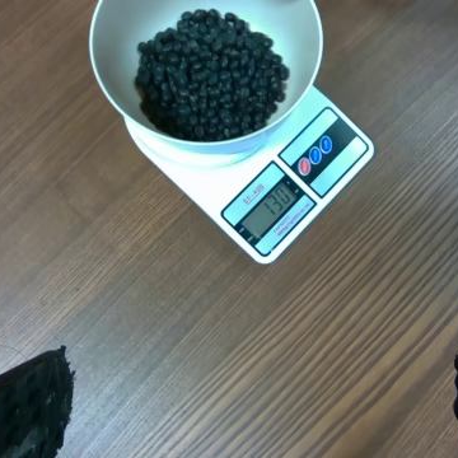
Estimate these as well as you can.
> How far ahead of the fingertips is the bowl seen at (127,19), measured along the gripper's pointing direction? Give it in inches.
11.4 inches
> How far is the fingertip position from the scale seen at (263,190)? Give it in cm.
27.4 centimetres
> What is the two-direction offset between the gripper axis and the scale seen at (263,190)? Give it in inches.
0.3 inches to the left / 2.2 inches down
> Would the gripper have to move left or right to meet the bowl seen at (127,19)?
left
